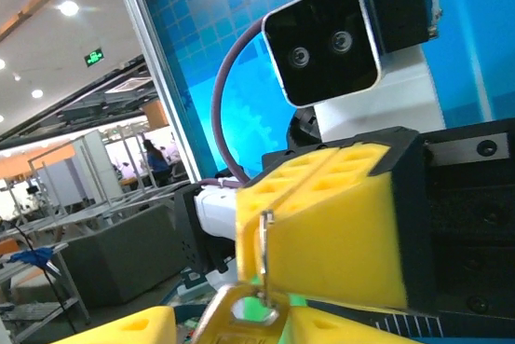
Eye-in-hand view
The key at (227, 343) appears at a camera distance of 3.4 inches.
